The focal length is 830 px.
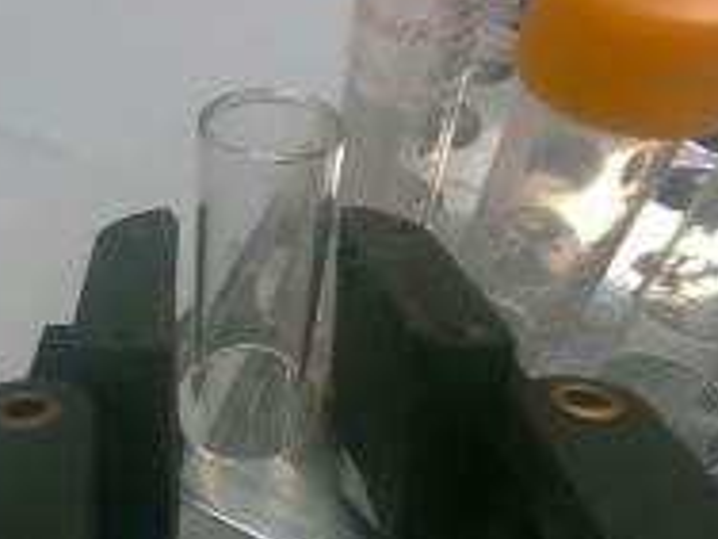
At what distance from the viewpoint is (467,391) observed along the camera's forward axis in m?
0.07

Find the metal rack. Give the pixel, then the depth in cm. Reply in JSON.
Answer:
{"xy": [288, 510], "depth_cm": 9.6}

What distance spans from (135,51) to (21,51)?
0.04 metres

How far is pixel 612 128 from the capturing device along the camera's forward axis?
8.1 centimetres

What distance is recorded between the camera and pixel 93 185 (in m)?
0.24

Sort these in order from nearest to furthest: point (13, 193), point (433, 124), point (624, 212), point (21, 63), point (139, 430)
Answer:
point (139, 430) → point (624, 212) → point (433, 124) → point (13, 193) → point (21, 63)

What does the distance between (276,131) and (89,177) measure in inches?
7.07

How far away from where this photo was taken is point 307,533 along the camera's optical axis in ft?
0.31

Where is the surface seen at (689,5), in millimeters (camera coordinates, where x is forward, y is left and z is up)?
(76, -27, 22)

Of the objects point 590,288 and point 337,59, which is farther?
point 337,59

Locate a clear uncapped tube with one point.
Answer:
(269,147)

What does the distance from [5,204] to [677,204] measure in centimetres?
17.6

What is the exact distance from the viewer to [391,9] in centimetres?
10.6

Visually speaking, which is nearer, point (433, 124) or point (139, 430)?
point (139, 430)

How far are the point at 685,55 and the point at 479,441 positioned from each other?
3.7 centimetres

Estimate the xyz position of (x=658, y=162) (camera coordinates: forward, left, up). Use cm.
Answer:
(8.6, -2.8, 1.0)

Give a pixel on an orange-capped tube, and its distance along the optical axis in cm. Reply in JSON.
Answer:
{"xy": [628, 63], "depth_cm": 7.7}

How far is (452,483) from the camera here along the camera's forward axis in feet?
0.25

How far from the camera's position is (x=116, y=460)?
0.07 m

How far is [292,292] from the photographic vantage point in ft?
0.28
